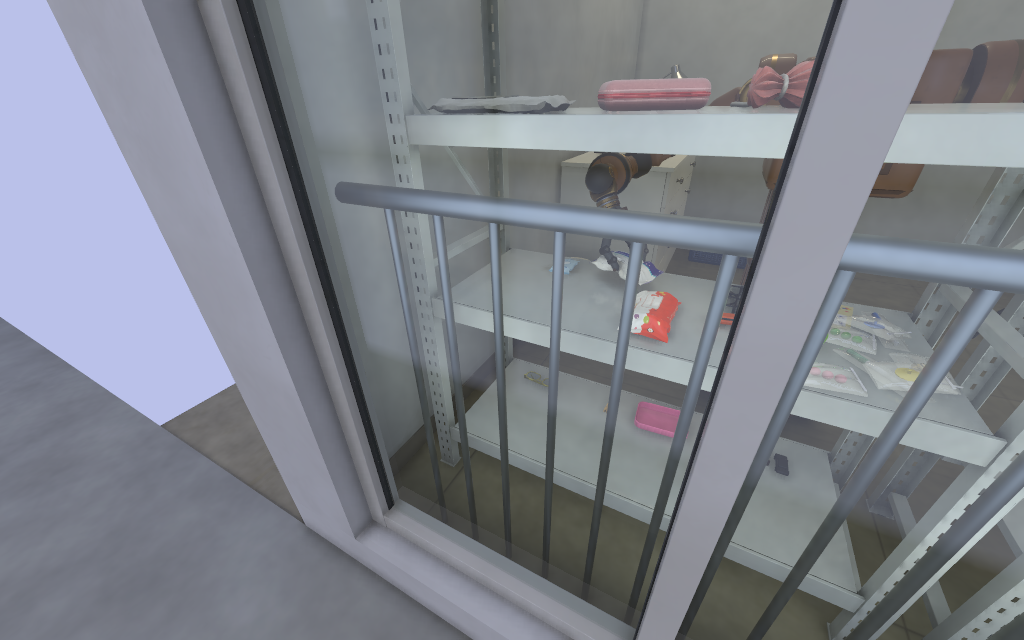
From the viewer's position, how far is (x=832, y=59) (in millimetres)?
242

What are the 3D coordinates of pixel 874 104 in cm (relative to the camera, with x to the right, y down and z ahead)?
(23.1, -13.7, 24.2)

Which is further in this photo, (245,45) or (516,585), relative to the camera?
(516,585)

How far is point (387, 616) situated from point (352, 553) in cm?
19.1

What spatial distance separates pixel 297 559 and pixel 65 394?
1.560 meters

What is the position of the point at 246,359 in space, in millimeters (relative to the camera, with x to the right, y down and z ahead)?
(-539, 80, 774)

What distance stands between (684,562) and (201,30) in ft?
3.099

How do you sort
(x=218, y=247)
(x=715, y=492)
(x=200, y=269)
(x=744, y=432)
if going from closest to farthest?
(x=744, y=432) → (x=715, y=492) → (x=218, y=247) → (x=200, y=269)

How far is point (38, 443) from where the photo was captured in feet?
4.744

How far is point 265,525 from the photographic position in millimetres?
1146

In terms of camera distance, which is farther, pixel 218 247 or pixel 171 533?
pixel 171 533

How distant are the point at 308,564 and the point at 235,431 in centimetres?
72.9

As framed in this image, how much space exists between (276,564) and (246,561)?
3.50 inches

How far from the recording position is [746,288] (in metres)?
0.345

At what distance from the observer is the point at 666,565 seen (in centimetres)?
53.9

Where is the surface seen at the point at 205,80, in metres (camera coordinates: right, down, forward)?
(-0.404, -0.316, 0.502)

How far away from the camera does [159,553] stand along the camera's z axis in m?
1.081

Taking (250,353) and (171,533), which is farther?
(171,533)

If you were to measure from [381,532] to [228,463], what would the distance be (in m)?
0.772

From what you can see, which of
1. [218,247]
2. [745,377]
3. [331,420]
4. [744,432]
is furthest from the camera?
[331,420]

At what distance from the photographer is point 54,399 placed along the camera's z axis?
65.49 inches

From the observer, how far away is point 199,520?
116.4 cm

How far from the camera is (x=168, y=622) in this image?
3.070 feet
